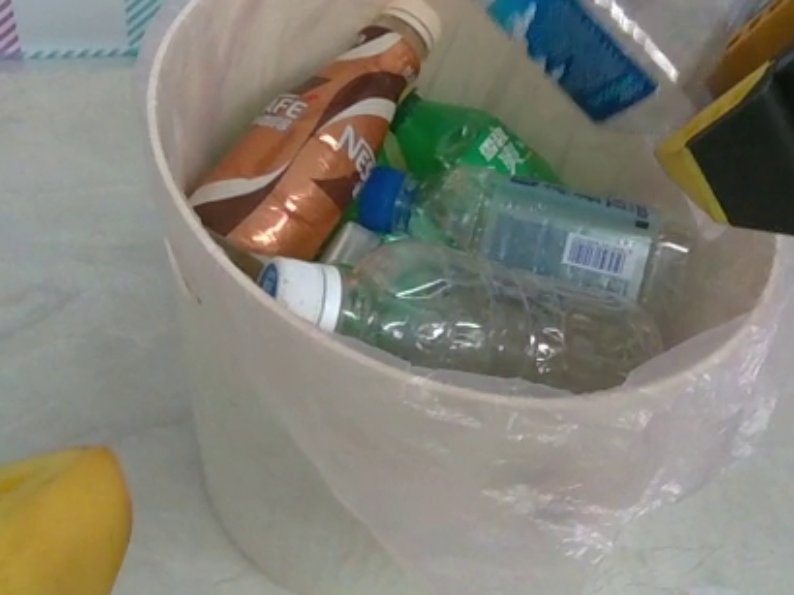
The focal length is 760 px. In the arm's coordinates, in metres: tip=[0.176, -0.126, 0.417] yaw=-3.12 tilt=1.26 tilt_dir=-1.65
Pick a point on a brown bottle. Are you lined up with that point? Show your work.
Brown bottle: pixel (308, 130)
Going straight down, the gripper lands: below the picture
Gap right in the picture ≈ -0.043 m
Gap up in the picture ≈ 0.222 m
Picture right, in the arm's axes = (cos(yaw), sin(yaw)) = (cos(-3.12), sin(-3.12)) = (-1.000, -0.022)
Picture up, in the arm's axes = (-sin(yaw), cos(yaw)) = (0.022, -1.000)
Move = gap right × picture right + gap up × picture up = -0.043 × (-1.000, -0.022) + 0.222 × (0.022, -1.000) = (0.048, -0.221) m
Target = tip + move = (0.176, -0.126) + (0.048, -0.221) = (0.224, -0.347) m
Distance to move = √(0.048² + (-0.221)²) = 0.226 m
Lined up (within 0.02 m)? 0.226 ≥ 0.02, so no
